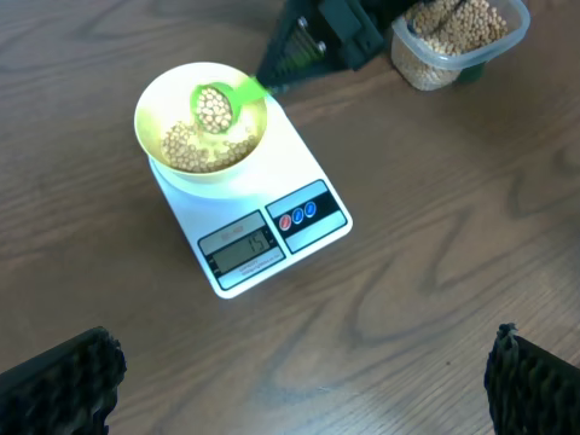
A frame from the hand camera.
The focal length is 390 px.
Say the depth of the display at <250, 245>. Somewhere near 14.8 inches.
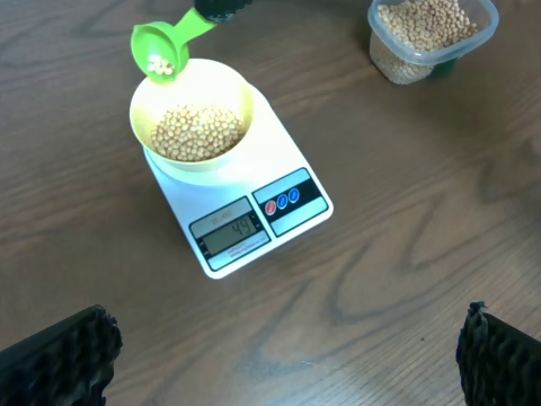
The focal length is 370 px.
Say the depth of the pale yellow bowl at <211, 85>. Somewhere near 15.1 inches.
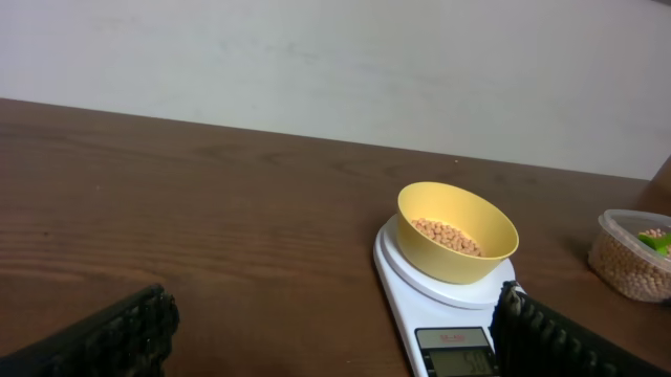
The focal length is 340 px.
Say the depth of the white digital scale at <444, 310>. Somewhere near 11.8 inches.
